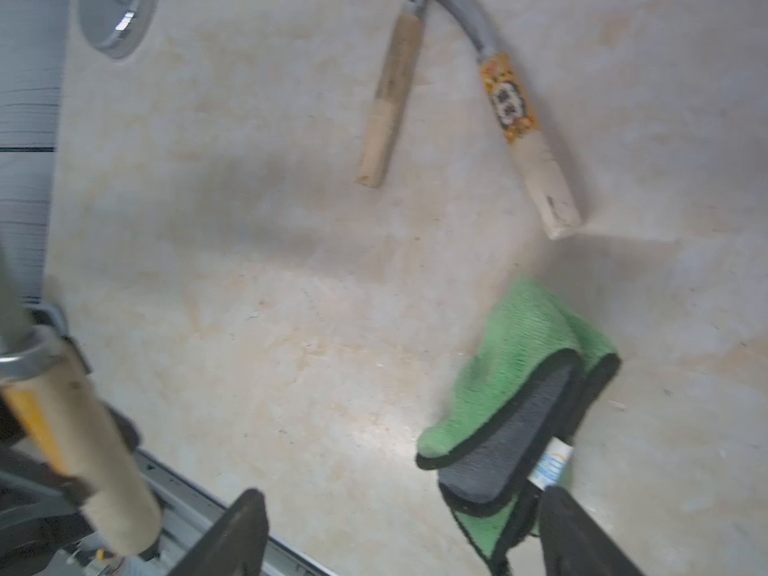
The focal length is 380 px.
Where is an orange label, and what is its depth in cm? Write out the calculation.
Pixel: (504, 87)
Opposite edges: (490, 57), (524, 134)
Apparent size = √((524 - 490)² + (134 - 57)²) = 84 px
Physical size ≈ 5.8 cm
Depth = focal length × physical size / apparent size = 380 × 5.8 / 84 = 26.2 cm
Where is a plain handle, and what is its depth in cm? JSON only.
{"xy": [395, 85], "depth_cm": 29.6}
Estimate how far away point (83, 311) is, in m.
0.531
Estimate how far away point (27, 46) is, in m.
0.544
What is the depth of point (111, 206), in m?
0.495
